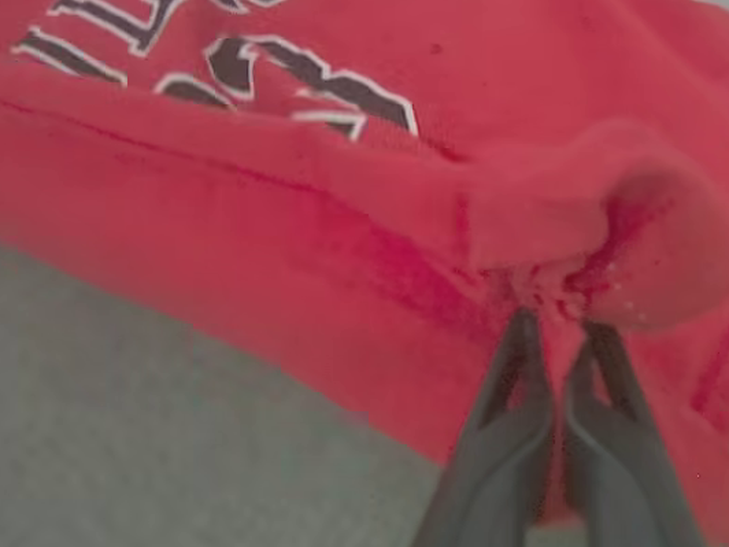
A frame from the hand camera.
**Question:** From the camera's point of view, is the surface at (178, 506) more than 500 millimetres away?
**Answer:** Nope

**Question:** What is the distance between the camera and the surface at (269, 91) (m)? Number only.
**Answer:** 0.250

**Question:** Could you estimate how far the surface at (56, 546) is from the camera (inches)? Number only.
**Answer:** 8.5

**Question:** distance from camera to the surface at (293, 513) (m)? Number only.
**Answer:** 0.204

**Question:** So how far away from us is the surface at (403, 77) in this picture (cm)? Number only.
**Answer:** 24.2

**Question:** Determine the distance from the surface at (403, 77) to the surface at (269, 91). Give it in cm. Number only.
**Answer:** 4.7

